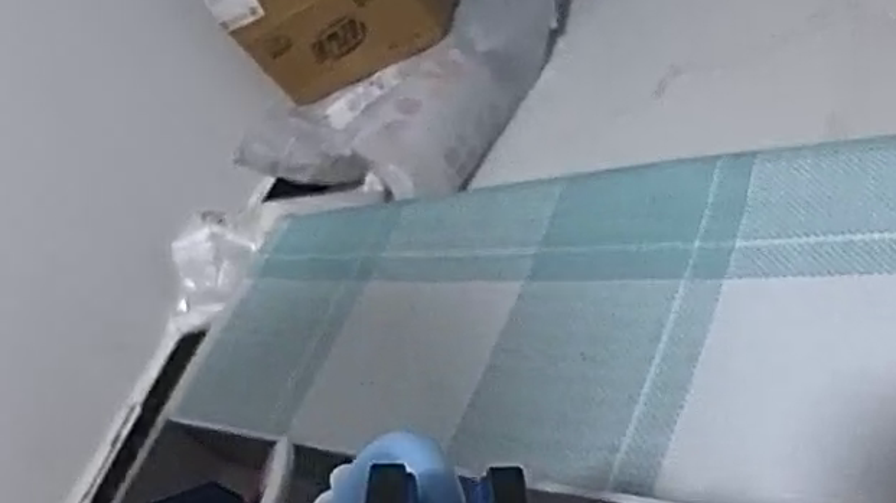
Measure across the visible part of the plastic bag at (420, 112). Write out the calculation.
Real size ≈ 40.2 cm
Edges: (322, 183), (563, 11)
Apparent size = √((563 − 322)² + (183 − 11)²) = 296 px
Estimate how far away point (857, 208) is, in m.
0.217
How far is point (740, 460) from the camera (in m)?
0.195
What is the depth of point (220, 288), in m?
1.136
